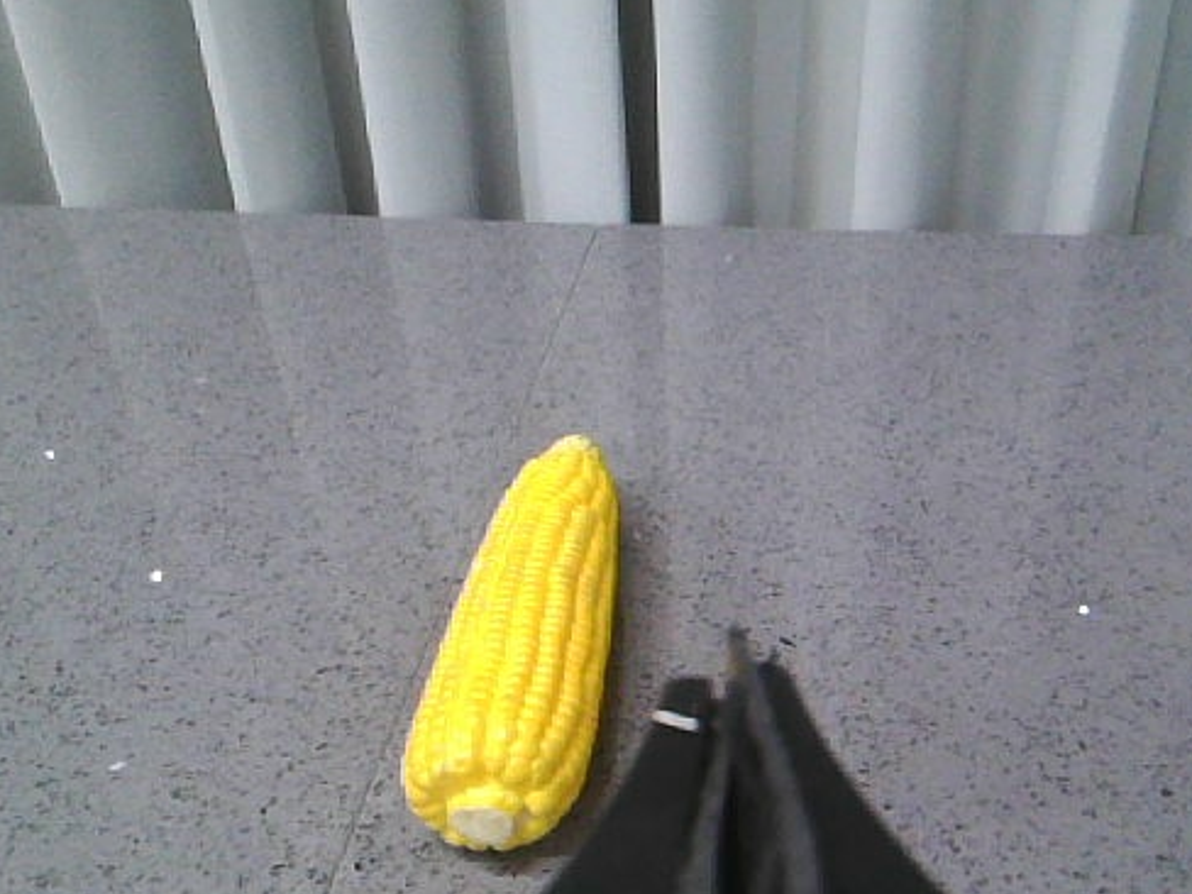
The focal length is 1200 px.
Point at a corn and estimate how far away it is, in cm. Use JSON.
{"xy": [504, 726], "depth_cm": 32.4}
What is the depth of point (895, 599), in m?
0.434
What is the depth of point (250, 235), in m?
0.712
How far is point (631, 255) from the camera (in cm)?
68.7
